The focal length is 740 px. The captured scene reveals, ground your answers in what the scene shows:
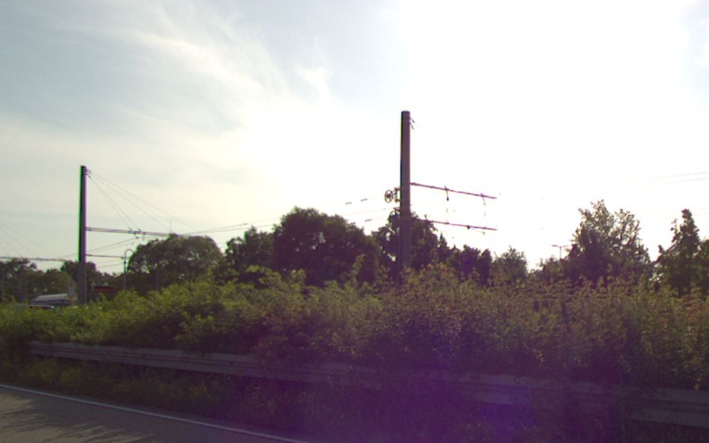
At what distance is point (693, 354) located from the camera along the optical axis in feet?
19.6

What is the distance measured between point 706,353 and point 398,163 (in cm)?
2580

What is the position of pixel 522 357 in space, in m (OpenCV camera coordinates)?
(1.64, 1.29, 6.98)

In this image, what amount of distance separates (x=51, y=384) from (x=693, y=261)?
163ft

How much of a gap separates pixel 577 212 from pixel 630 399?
192ft

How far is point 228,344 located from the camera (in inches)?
443

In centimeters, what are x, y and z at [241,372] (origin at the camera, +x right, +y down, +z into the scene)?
(-157, 207, 1049)

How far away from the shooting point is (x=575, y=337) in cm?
684

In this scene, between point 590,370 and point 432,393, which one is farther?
point 432,393

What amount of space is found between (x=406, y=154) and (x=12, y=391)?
20.4 m

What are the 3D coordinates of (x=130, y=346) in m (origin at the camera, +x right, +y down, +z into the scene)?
(-3.71, 2.05, 12.81)

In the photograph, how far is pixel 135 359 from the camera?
12.9 meters

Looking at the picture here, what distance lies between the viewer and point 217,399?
33.3ft

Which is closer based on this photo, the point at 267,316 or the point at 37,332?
the point at 267,316

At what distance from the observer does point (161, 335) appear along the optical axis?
12.3 metres

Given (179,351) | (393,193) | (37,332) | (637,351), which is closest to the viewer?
(637,351)

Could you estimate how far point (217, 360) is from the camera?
1094 centimetres

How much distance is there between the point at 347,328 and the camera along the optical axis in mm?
8961

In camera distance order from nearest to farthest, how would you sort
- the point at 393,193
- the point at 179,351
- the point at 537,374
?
1. the point at 537,374
2. the point at 179,351
3. the point at 393,193

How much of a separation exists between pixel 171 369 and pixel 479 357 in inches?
243

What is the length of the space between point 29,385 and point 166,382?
4.16m

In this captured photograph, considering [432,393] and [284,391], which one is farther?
[284,391]

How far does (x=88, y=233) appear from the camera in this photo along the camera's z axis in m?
53.5
